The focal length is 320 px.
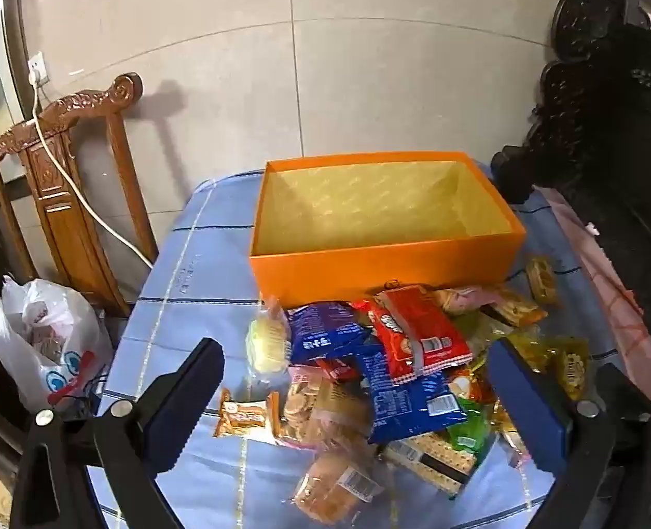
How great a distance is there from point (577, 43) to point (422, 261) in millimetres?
476

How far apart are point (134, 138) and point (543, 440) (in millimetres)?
791

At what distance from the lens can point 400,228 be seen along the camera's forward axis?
525mm

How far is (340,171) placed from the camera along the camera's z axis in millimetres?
498

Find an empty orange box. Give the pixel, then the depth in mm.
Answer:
(385, 266), 354 mm

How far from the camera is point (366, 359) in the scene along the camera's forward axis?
0.316 m

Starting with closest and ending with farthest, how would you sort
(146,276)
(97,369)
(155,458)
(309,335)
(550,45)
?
(155,458) < (309,335) < (550,45) < (97,369) < (146,276)

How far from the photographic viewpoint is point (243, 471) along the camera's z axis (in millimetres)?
279

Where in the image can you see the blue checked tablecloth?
[193, 284]

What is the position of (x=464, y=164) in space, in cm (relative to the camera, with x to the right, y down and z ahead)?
(22.7, -16.6, 47.2)

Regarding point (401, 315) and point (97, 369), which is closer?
point (401, 315)

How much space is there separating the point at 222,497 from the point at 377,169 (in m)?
0.506

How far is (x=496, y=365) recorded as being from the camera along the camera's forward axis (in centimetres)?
9.6

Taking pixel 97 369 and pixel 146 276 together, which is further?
pixel 146 276

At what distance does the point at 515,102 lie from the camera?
0.488 meters

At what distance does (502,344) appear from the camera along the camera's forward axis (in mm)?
95

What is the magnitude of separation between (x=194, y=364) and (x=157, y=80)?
0.634 meters

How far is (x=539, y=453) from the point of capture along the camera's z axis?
59mm

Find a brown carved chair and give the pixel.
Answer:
(73, 181)

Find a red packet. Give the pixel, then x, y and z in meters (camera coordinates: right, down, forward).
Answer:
(421, 328), at (0.093, 0.063, 0.296)

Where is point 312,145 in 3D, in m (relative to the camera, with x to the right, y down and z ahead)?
(-0.029, -0.235, 0.604)

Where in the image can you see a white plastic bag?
(42, 341)
